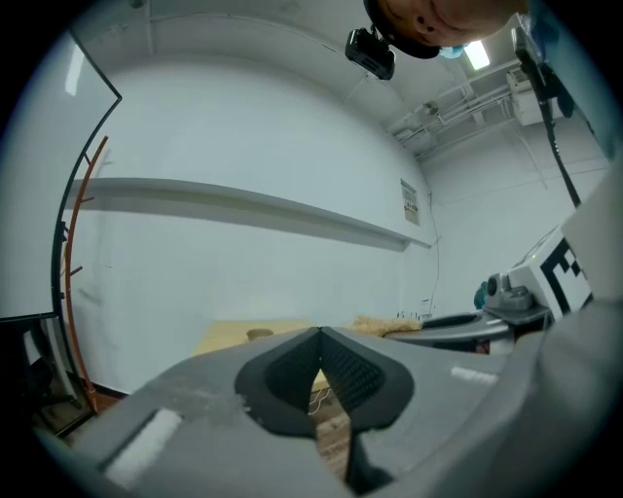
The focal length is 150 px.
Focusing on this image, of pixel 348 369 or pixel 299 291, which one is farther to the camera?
pixel 299 291

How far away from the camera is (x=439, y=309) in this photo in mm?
1526

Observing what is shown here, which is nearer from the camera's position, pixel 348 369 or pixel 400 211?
pixel 348 369

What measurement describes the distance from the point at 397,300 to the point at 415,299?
406 mm

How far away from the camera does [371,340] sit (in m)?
0.08

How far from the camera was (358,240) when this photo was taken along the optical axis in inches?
48.64

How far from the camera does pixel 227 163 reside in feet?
2.15

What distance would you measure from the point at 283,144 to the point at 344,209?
596mm

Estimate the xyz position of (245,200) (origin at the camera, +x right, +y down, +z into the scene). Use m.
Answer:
(-0.430, -0.315, 0.838)

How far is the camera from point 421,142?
1497 mm

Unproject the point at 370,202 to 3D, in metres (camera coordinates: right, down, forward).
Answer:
(0.457, -0.402, 1.139)

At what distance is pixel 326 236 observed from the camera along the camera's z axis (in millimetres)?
1092

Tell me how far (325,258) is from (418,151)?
2193mm

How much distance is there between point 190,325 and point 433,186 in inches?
118.12

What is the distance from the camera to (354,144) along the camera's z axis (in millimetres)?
1117

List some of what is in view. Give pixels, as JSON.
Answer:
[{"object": "bowl", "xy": [258, 333]}]

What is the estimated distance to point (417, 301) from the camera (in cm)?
165.8

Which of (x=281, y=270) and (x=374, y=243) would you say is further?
(x=374, y=243)
